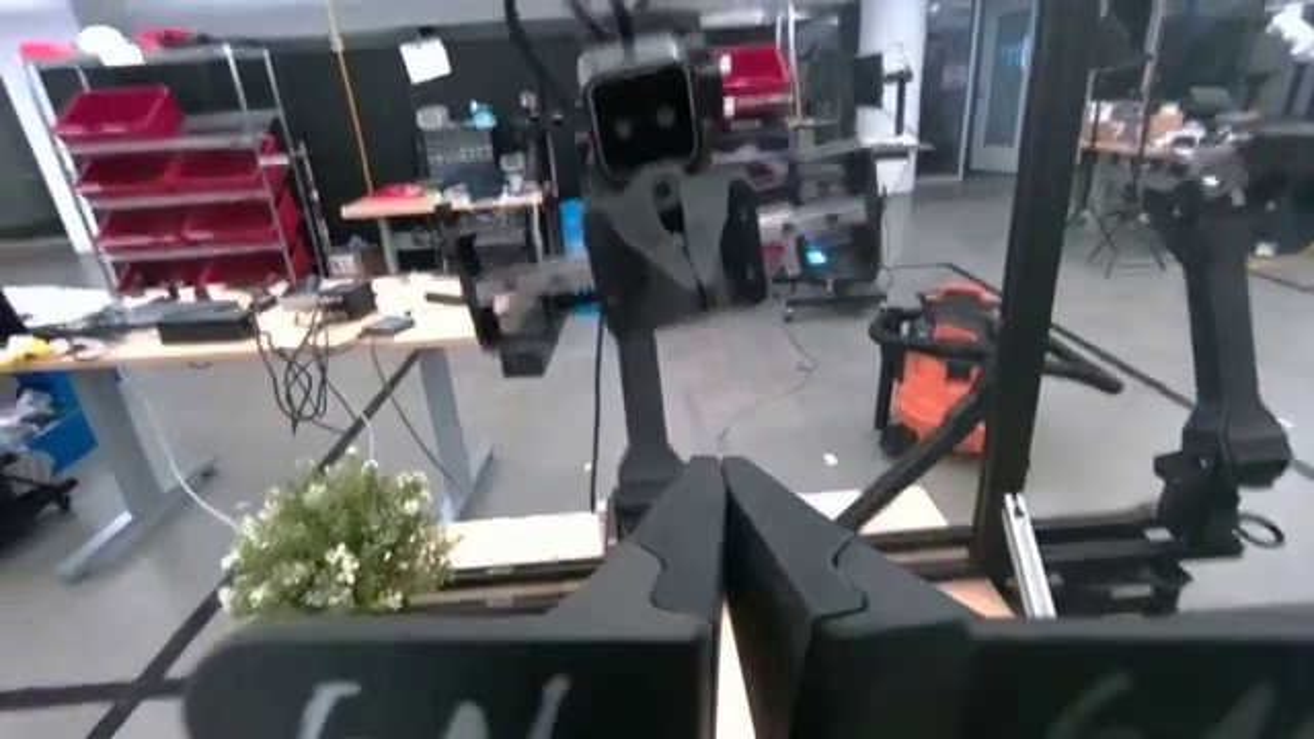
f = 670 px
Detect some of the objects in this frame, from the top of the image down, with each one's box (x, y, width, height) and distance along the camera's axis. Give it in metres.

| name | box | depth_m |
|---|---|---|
| metal shelving rack | [25, 43, 303, 248] | 4.310 |
| red plastic bin | [55, 86, 128, 58] | 4.058 |
| red plastic bin | [168, 135, 119, 58] | 4.281 |
| red plastic bin | [76, 154, 99, 47] | 4.221 |
| wooden top desk | [341, 191, 201, 29] | 4.222 |
| red plastic bin | [183, 193, 117, 51] | 4.395 |
| red plastic bin | [96, 209, 91, 41] | 4.339 |
| red plastic bin | [197, 240, 115, 47] | 4.431 |
| red plastic bin | [117, 259, 88, 35] | 4.378 |
| orange vacuum cleaner | [868, 281, 255, 175] | 2.318 |
| blue box | [14, 372, 82, 102] | 2.802 |
| white flowering plant | [220, 452, 234, 166] | 0.578 |
| wooden top desk | [450, 487, 562, 252] | 0.831 |

